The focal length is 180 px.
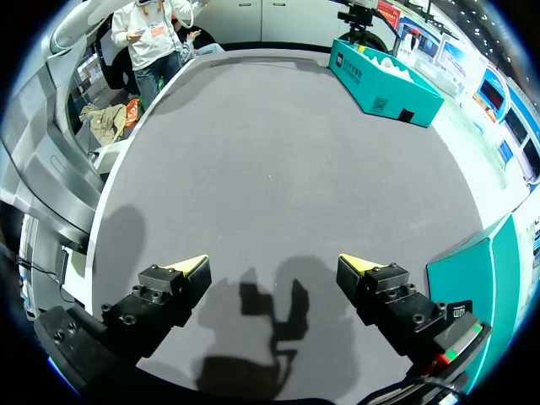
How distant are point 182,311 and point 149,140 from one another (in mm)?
419

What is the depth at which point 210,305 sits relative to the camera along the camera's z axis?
0.619 feet

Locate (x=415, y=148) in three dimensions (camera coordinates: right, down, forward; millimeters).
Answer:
(377, -123, 355)

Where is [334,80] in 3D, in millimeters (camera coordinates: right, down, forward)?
(212, -397, 509)

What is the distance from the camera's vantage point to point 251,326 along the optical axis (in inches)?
6.98

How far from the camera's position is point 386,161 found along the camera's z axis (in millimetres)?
320

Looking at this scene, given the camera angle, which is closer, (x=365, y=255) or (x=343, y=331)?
(x=343, y=331)

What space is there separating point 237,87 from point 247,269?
48.0 centimetres

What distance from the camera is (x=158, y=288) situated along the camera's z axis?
59 millimetres

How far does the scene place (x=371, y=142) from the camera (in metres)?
0.347

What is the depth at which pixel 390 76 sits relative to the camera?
0.971ft

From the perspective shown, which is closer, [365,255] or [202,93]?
[365,255]

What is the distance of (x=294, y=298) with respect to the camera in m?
0.198

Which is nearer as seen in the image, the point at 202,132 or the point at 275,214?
the point at 275,214

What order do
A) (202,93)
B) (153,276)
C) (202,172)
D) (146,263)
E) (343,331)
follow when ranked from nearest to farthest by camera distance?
(153,276) < (343,331) < (146,263) < (202,172) < (202,93)

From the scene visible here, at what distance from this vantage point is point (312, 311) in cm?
18.8

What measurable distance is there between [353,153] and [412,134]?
0.270 m

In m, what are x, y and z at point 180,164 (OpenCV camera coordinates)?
(-0.175, -0.057, 0.303)

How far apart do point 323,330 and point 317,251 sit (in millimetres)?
113

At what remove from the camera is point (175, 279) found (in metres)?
0.065

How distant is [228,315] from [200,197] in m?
0.182

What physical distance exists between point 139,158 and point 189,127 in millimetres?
136

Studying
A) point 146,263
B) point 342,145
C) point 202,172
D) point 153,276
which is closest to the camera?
point 153,276
